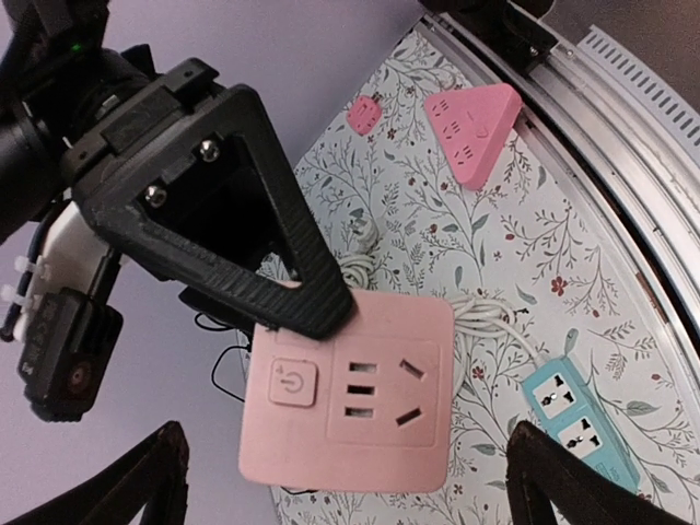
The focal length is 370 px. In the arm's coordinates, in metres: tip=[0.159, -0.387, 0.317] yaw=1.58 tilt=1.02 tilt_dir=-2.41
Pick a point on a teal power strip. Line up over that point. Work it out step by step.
Teal power strip: pixel (572, 416)
Spot straight below the gripper: (347, 450)
Error right in the picture: about -0.005 m (measured parallel to the ground, though from here the point appears right of the landing spot)
Error up in the picture: about -0.040 m (measured parallel to the ground, though from here the point appears above the landing spot)
Picture right, in the arm's axes = (cos(yaw), sin(yaw)) = (cos(1.58), sin(1.58)) = (-0.009, 1.000)
Picture up, in the arm's axes = (-sin(yaw), cos(yaw)) = (-1.000, -0.009)
Move = error right * picture right + error up * picture up = -0.005 * (-0.009, 1.000) + (-0.040) * (-1.000, -0.009) = (0.040, -0.005) m
Target = tip + move = (0.159, -0.387) + (0.040, -0.005) = (0.199, -0.392) m
Distance to move = sqrt(0.040^2 + (-0.005)^2) = 0.040 m
Already lined up (within 0.02 m)? 0.040 >= 0.02, so no
